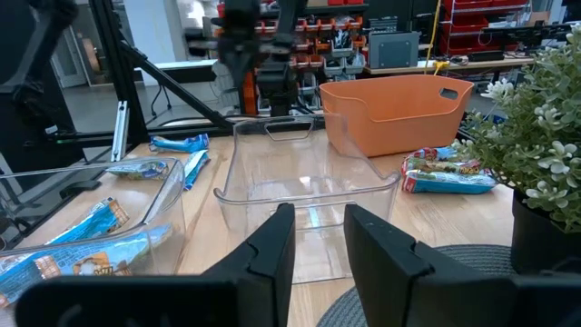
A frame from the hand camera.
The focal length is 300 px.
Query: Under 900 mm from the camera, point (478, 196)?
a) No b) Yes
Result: b
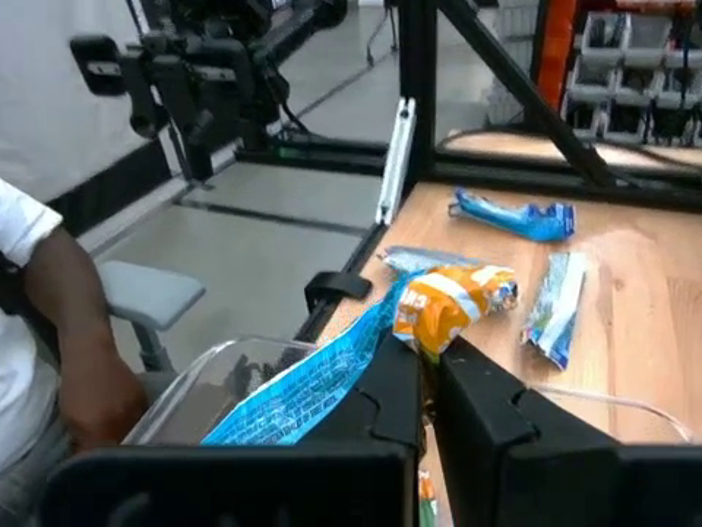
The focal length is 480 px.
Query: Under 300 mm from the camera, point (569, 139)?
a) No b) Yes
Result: a
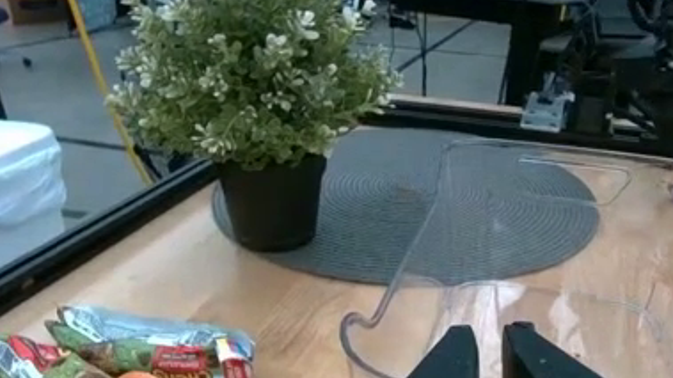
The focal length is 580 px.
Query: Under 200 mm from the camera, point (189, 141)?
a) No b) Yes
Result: a
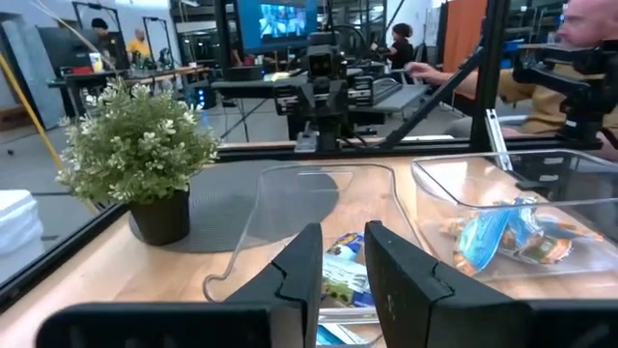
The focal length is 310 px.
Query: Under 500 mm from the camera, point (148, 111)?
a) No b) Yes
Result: b
